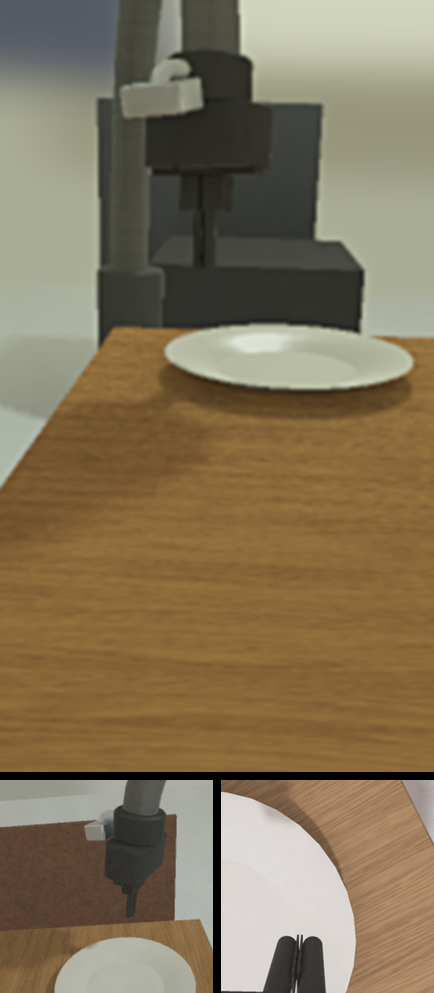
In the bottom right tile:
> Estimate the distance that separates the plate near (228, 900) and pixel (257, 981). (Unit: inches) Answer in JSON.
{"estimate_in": 3}
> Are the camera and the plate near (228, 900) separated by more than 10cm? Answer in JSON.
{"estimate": true}
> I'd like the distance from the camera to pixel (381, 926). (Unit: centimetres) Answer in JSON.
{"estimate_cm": 22}
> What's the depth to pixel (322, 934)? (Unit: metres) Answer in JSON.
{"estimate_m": 0.20}
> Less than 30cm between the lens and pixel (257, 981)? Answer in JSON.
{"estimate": true}
